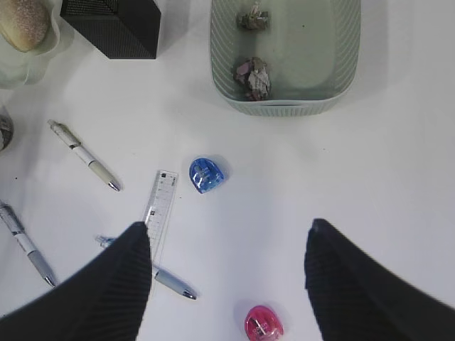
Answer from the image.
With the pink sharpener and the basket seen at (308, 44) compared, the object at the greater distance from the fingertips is the basket.
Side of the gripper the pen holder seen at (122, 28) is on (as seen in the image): left
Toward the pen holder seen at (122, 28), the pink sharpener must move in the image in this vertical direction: up.
